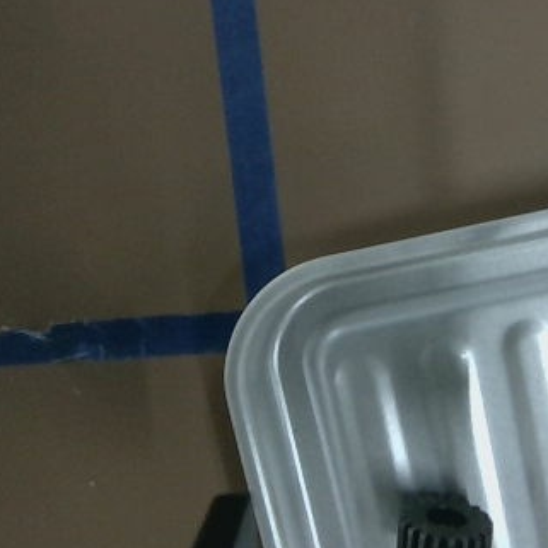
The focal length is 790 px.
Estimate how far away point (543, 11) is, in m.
0.18
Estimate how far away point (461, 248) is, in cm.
18.1
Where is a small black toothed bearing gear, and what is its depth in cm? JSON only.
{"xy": [444, 535], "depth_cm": 17.5}
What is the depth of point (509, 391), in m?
0.19
